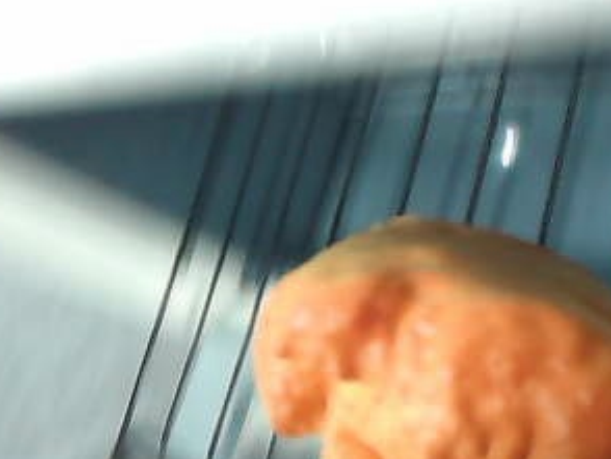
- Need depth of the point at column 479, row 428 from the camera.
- 8.6cm
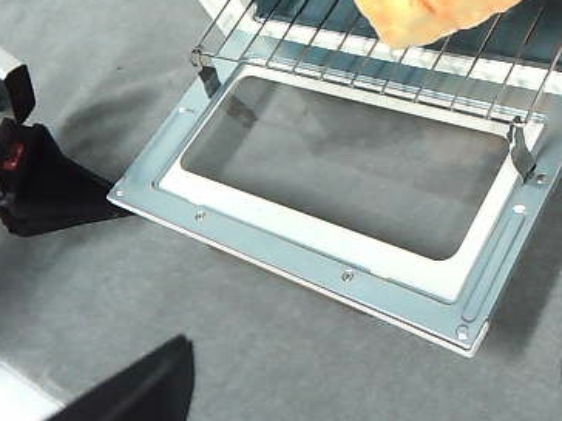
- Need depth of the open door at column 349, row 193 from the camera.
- 47.4cm
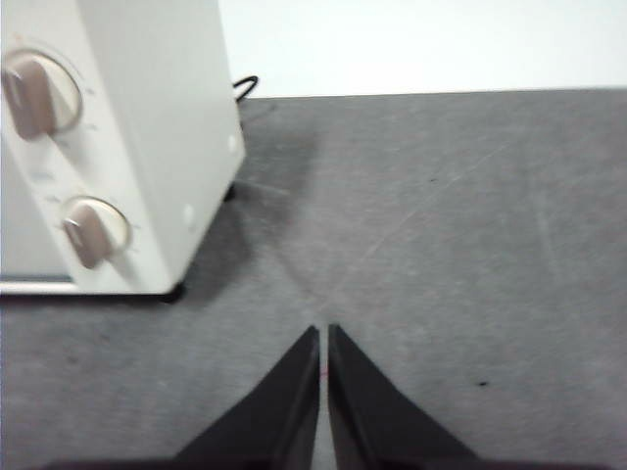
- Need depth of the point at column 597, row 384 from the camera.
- 23.6cm
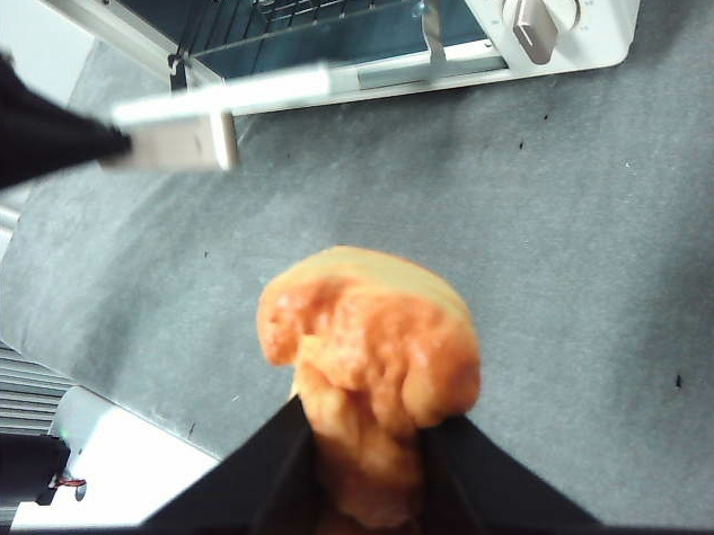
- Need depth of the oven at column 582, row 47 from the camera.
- 26.5cm
